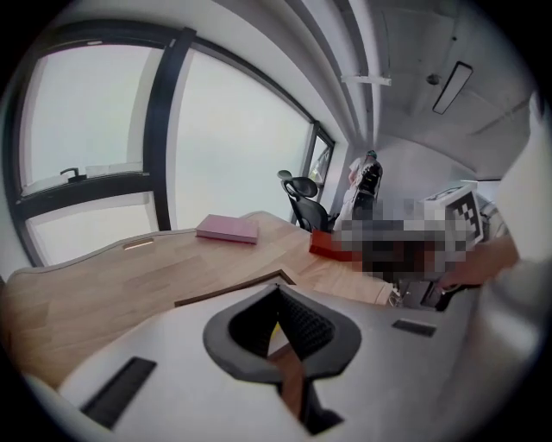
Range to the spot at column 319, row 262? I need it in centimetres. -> About 46.0 centimetres
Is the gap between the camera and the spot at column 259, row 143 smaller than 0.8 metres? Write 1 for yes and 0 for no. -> 0
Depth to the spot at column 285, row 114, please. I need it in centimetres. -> About 115.3 centimetres
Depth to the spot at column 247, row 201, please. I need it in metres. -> About 1.260 metres
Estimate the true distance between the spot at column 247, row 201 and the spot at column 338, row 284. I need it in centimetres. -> About 108.4 centimetres
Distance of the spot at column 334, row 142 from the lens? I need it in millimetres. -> About 2183 millimetres
